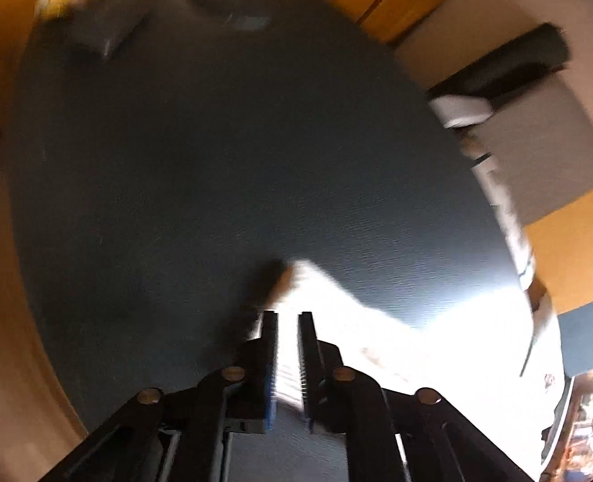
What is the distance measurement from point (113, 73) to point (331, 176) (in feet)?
0.825

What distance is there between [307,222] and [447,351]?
0.229 metres

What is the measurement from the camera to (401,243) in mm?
291

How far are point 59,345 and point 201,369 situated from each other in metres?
0.111

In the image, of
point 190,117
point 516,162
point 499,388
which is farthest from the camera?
point 516,162

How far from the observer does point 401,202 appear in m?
0.310

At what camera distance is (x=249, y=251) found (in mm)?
216

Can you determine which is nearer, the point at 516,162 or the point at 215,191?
the point at 215,191

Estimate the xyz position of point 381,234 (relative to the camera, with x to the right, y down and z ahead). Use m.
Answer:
(0.090, -0.007, 0.281)

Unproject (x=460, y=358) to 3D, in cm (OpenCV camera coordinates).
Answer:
(21.2, 14.8, 28.4)

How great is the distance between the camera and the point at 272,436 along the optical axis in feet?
0.575

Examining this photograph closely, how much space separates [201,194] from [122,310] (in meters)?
0.108

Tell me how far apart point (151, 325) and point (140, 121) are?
16.8cm

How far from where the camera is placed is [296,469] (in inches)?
6.82

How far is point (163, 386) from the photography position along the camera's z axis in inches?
6.26

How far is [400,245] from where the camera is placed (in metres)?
0.290

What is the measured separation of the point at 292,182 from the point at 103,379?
23.0cm

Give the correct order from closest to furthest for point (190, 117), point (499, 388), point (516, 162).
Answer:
point (190, 117), point (499, 388), point (516, 162)

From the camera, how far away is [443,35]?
0.667 m

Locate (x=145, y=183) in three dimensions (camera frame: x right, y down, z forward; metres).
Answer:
(-0.117, -0.045, 0.186)

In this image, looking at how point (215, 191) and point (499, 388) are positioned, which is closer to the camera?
point (215, 191)

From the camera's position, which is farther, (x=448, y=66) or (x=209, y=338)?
(x=448, y=66)

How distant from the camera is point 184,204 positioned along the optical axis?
200 millimetres
